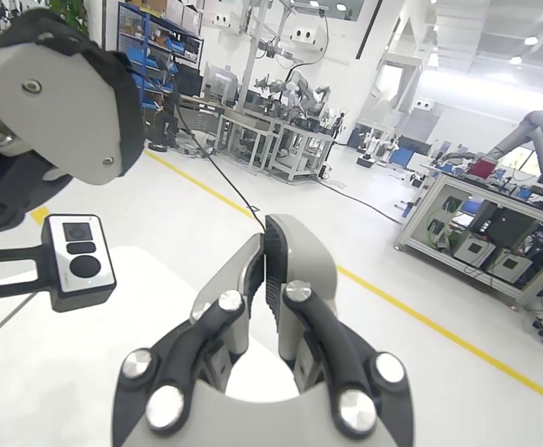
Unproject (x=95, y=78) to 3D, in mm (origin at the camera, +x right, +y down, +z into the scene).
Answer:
(-69, -56, 97)

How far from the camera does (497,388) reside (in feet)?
4.974

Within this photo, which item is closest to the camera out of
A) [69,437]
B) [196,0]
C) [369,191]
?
[69,437]

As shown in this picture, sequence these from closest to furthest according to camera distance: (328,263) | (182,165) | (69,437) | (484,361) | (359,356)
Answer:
(359,356) → (328,263) → (69,437) → (484,361) → (182,165)

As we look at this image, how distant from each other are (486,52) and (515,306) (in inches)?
226.10

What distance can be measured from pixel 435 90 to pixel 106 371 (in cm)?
773.6

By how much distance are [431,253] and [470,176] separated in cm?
88.1

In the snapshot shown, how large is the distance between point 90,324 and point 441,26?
7.888 meters

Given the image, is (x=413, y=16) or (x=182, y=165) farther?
(x=413, y=16)

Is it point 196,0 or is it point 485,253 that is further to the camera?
point 196,0

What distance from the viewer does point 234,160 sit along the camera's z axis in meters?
4.130

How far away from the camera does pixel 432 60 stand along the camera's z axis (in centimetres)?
609.2

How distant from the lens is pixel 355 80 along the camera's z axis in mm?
6069

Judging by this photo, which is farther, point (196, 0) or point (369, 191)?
point (196, 0)

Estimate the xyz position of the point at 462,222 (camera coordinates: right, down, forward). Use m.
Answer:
(2.245, -0.002, 3.053)

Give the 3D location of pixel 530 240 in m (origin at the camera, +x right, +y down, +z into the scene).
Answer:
(2.547, 0.178, 2.579)

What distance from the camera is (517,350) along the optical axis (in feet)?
6.227

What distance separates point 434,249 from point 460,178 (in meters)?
0.762

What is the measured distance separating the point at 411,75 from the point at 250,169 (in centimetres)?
482.3

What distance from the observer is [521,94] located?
533.4 cm

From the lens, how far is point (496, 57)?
5475mm

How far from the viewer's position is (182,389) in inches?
2.29

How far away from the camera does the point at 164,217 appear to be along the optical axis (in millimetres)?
2028
